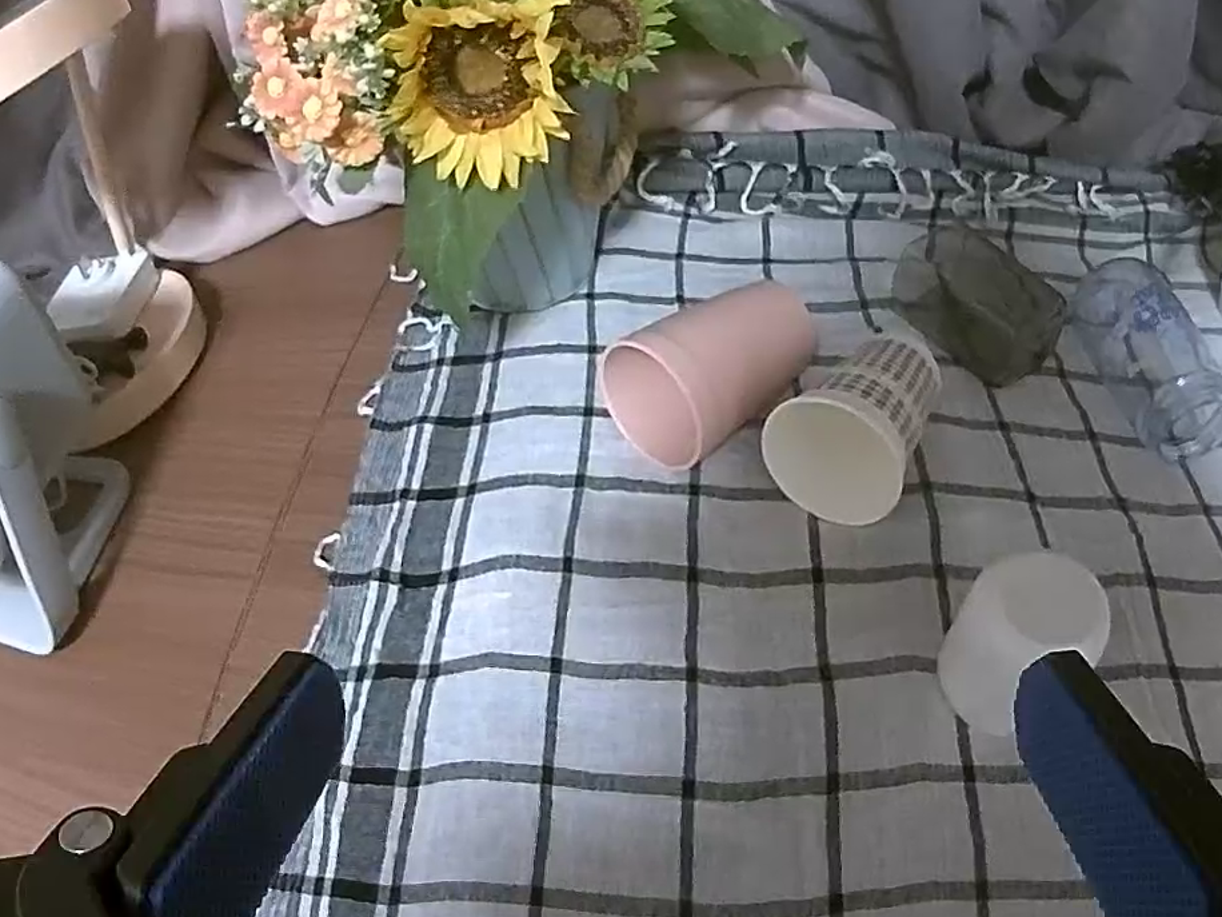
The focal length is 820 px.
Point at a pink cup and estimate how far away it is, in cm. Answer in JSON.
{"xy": [706, 371], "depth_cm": 39.6}
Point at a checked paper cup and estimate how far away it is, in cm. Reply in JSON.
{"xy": [853, 425], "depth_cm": 36.9}
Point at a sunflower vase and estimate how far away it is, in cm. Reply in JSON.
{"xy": [530, 242], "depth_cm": 48.8}
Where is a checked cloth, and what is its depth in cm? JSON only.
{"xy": [690, 789], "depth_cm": 31.5}
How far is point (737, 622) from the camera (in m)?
0.37
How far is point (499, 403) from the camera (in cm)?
47.3
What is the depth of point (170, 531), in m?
0.42
